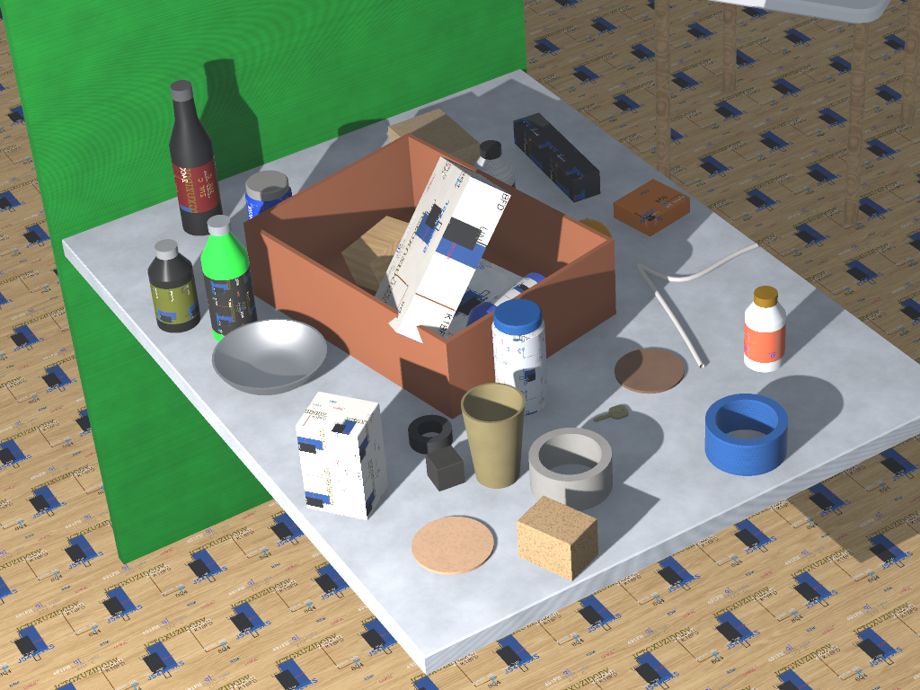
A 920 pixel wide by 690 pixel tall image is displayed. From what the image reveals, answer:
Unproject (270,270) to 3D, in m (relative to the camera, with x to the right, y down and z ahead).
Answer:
(-0.254, -0.100, 2.935)

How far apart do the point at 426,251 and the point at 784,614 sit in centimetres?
96.1

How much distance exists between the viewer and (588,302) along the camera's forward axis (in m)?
2.86

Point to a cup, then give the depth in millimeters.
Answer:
(494, 432), 2583 millimeters

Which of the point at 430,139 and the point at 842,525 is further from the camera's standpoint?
the point at 842,525

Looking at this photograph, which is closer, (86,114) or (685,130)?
(86,114)

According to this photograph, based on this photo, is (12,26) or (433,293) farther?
(12,26)

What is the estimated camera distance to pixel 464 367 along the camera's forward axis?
2.73 meters

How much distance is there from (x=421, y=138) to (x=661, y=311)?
51.7 centimetres

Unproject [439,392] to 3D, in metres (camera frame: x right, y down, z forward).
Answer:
(-0.025, 0.059, 2.752)

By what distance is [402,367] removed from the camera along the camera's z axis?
279.3cm

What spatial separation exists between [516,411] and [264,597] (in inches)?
37.07

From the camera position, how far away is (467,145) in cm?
319.8

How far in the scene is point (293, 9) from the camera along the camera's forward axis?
315.6cm

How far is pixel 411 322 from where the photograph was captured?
2.72 metres

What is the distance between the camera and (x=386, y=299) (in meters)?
2.82

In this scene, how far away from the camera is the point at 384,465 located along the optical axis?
2640 mm

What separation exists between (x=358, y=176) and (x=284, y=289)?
0.710ft

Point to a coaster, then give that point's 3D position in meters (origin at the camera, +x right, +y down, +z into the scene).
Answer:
(452, 545), at (-0.009, 0.236, 2.567)
